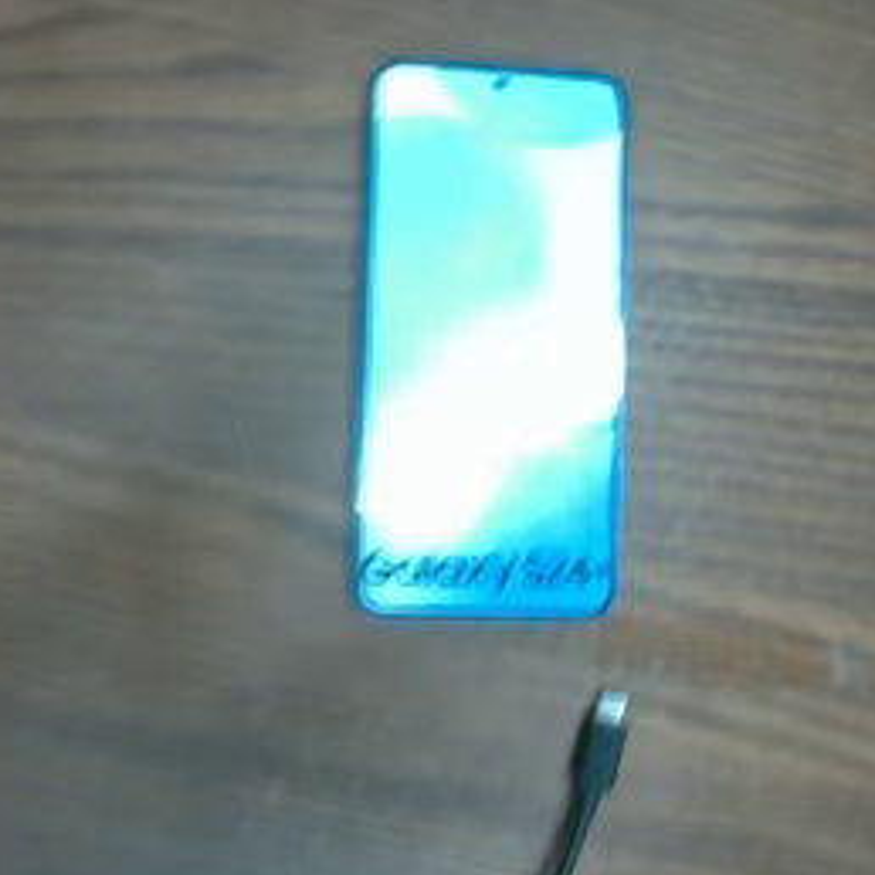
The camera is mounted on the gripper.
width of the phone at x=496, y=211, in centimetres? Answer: 7 centimetres
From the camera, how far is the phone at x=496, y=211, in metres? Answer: 0.31 metres
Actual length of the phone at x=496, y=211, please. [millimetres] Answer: 156 millimetres
